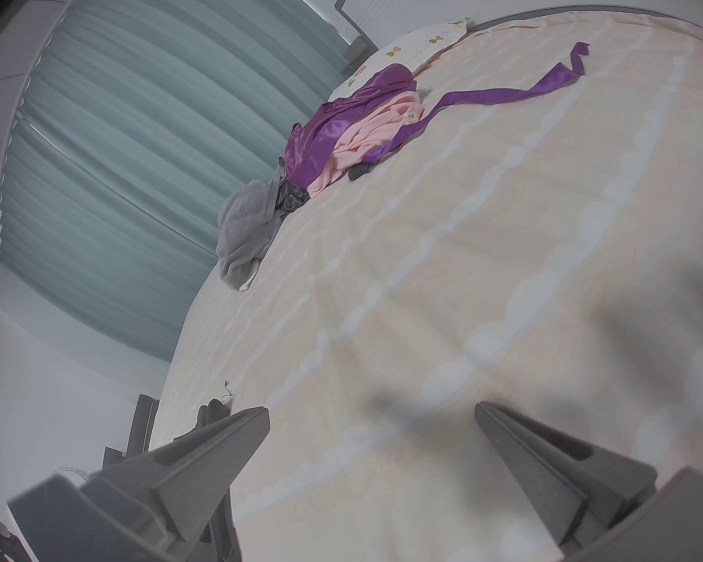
### Compute the depth of the spot at pixel (309, 476) in camera coordinates.
The camera sees the spot at pixel (309, 476) at a depth of 11.4 centimeters.

### Tell me the distance between the camera and the spot at pixel (199, 279).
Seen from the camera, the spot at pixel (199, 279) lies at a depth of 170.5 centimeters.

### is the spot at pixel (181, 269) closer than 100 centimeters to the camera
No.

### For the log: distance between the spot at pixel (264, 393) and the spot at pixel (199, 279)?
Between the spot at pixel (264, 393) and the spot at pixel (199, 279), the distance is 191.8 centimeters.

### What is the distance between the camera and the spot at pixel (545, 208)?
From the lens, the spot at pixel (545, 208) is about 9.7 centimeters away.

